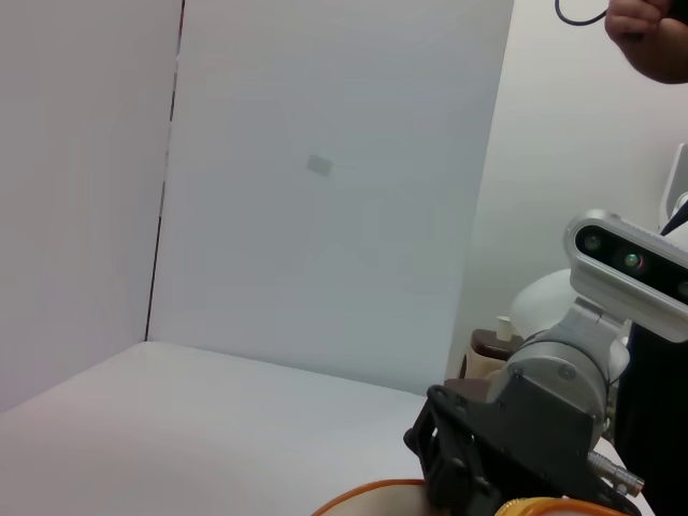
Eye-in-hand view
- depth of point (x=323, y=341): 87 centimetres
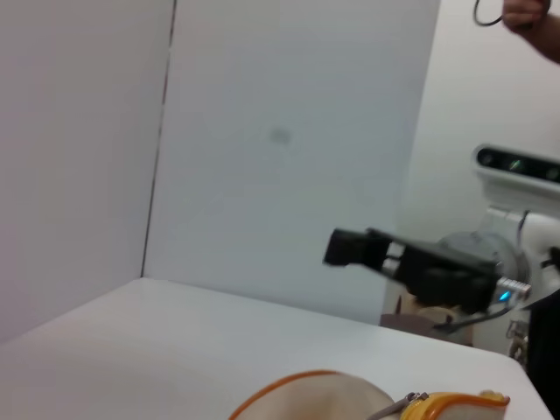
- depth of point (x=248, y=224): 88 centimetres
